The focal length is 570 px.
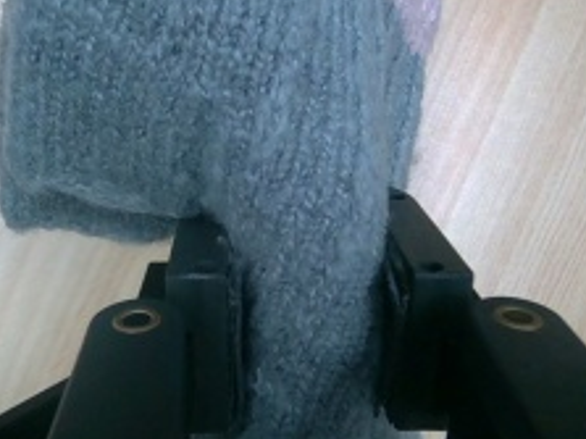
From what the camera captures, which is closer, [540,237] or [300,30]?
[300,30]

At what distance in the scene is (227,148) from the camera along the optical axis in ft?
0.277

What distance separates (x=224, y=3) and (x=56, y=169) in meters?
0.038

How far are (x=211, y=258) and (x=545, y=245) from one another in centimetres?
16.6

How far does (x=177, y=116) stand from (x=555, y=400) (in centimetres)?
6.3

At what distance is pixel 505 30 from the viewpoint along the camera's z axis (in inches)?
8.45

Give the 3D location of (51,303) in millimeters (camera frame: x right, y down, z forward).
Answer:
(-79, 28, 181)

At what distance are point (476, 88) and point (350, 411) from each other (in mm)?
157

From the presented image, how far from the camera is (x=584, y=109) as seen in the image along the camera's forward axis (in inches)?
8.61

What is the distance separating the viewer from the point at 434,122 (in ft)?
0.682

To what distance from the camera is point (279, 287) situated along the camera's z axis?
84 mm

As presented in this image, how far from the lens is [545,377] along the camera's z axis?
6.6cm

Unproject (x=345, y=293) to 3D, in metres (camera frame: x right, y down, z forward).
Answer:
(0.008, 0.011, 0.084)

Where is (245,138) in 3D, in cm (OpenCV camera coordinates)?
(-0.7, -1.2, 8.3)

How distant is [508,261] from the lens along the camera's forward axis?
21.0cm

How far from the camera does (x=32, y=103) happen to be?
0.088m

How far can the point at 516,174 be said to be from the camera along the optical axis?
21.2cm

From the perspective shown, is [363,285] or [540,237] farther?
[540,237]

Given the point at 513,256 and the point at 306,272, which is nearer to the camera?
the point at 306,272

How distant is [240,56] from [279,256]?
0.029 metres

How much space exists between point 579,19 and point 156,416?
0.223 m
